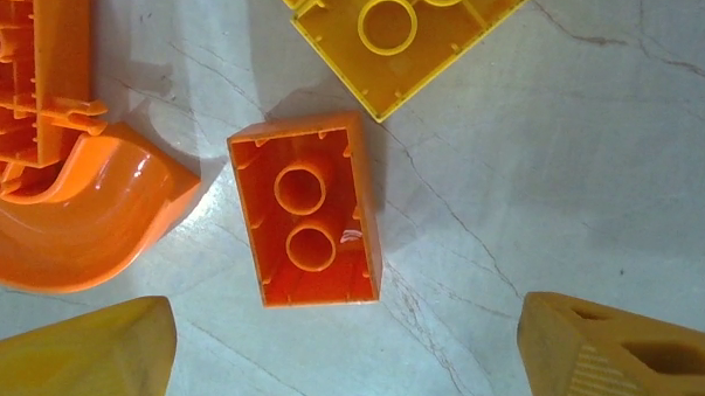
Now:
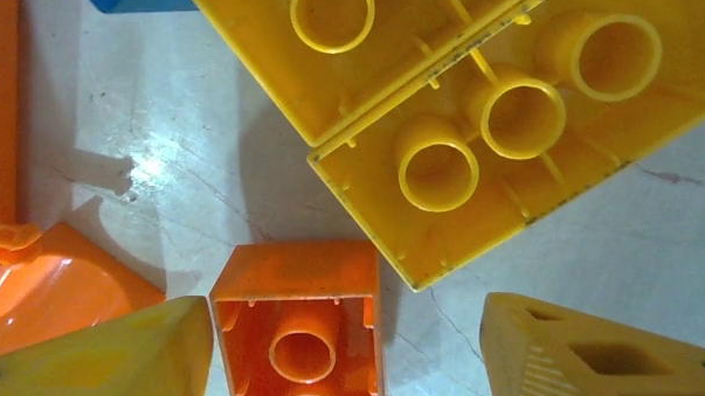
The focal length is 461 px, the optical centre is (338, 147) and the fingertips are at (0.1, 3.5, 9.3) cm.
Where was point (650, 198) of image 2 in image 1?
[582, 60]
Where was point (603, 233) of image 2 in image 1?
[548, 95]
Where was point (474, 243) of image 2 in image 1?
[419, 75]
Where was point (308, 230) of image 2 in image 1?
[306, 111]
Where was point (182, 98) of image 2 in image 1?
[207, 12]
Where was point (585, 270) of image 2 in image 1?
[537, 131]
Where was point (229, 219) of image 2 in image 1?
[246, 108]
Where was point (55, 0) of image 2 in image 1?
out of view
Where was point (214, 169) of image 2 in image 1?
[233, 67]
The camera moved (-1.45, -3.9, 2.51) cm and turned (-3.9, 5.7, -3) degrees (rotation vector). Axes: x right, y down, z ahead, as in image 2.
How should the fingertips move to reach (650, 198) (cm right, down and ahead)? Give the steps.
Same point in image 1: (582, 60)
Lens distortion: small
Without the rotation = (582, 60) rotated by (3.9, -5.7, 3) degrees = (534, 43)
Disparity in y = 43 − 198 = -155 px
Pixels from centre = 43 − 147 = -104 px
Depth = (focal length × move down − pixels from centre × move ahead) ÷ disparity = (461 × (-3.9) − (-104) × 2.51) ÷ (-155) = (-1797.9 − (-261.04)) ÷ (-155) = -1536.86 ÷ (-155) = 9.9 cm
Right of the camera = (x − centre x) × depth ÷ focal length = (650 − 338) × 9.9 ÷ 461 = 6.7 cm
Down from the camera = (y − centre y) × depth ÷ focal length = (198 − 147) × 9.9 ÷ 461 = 1.1 cm
From the fingertips = (right, down, depth) − fingertips = (6.7, 1.1, 9.9) − (0.1, 3.5, 9.3) = (6.6, -2.4, 0.6) cm
Between the fingers? no
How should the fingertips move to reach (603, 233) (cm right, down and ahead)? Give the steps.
Same point in image 1: (548, 95)
Lens distortion: small
Without the rotation = (548, 95) rotated by (3.9, -5.7, 3) degrees = (500, 75)
Disparity in y = 75 − 233 = -158 px
Pixels from centre = 75 − 147 = -72 px
Depth = (focal length × move down − pixels from centre × move ahead) ÷ disparity = (461 × (-3.9) − (-72) × 2.51) ÷ (-158) = (-1797.9 − (-180.72)) ÷ (-158) = -1617.18 ÷ (-158) = 10.2 cm
Right of the camera = (x − centre x) × depth ÷ focal length = (603 − 338) × 10.2 ÷ 461 = 5.9 cm
Down from the camera = (y − centre y) × depth ÷ focal length = (233 − 147) × 10.2 ÷ 461 = 1.9 cm
From the fingertips = (right, down, depth) − fingertips = (5.9, 1.9, 10.2) − (0.1, 3.5, 9.3) = (5.8, -1.6, 0.9) cm
Between the fingers? no
